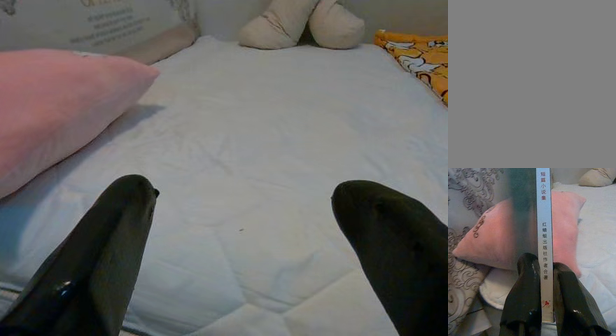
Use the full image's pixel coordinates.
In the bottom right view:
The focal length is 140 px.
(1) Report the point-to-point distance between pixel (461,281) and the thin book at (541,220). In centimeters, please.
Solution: 28.4 cm
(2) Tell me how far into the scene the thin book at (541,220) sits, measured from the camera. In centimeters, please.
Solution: 8.2 cm
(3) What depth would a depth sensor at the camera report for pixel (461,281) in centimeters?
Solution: 30.5 cm
